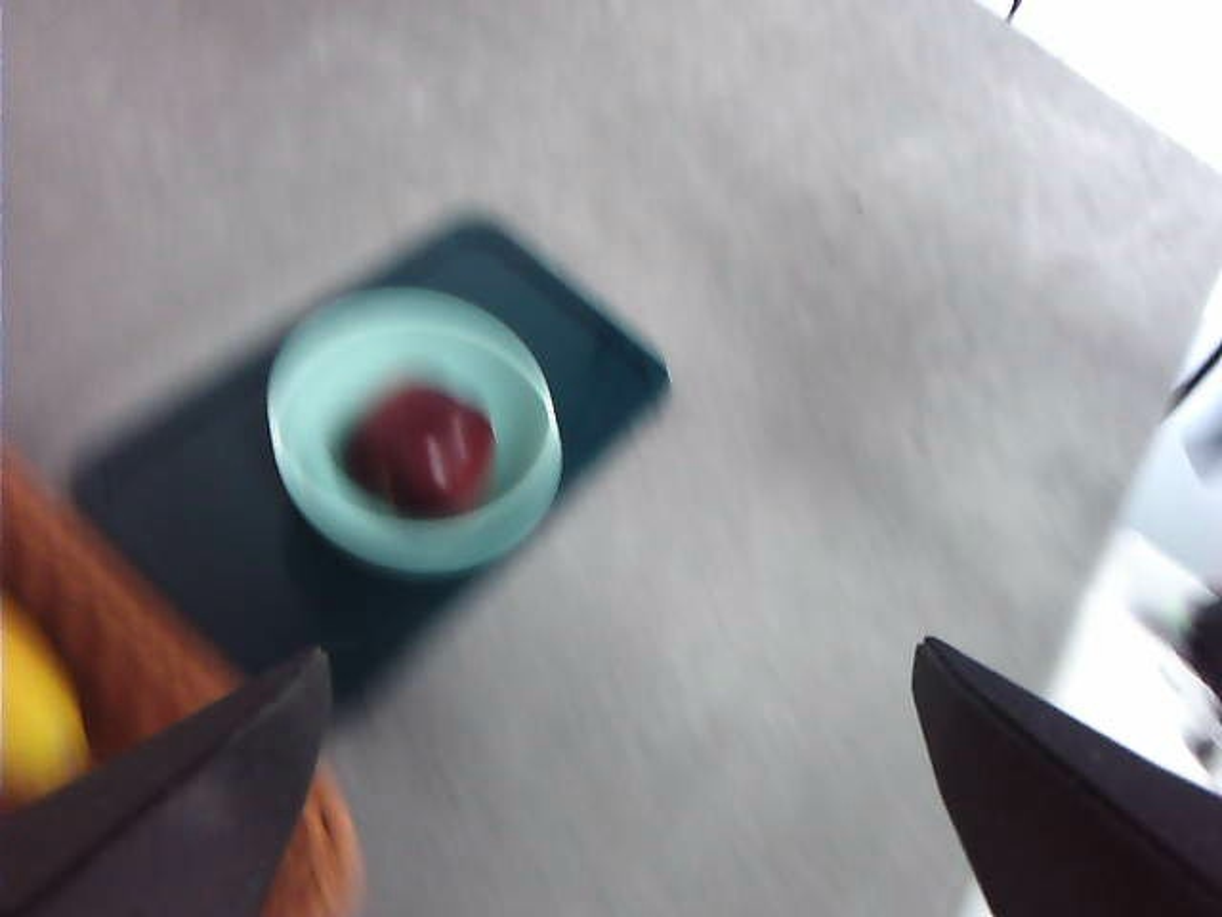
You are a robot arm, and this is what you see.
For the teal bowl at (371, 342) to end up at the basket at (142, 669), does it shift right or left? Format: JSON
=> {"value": "left"}
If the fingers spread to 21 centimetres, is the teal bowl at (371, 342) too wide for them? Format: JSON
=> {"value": false}
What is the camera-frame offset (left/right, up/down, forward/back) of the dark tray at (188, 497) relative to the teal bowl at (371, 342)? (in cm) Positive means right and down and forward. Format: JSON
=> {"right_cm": -7.5, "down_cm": 7.3, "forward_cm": -2.4}
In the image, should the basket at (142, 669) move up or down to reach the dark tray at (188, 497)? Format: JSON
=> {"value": "up"}
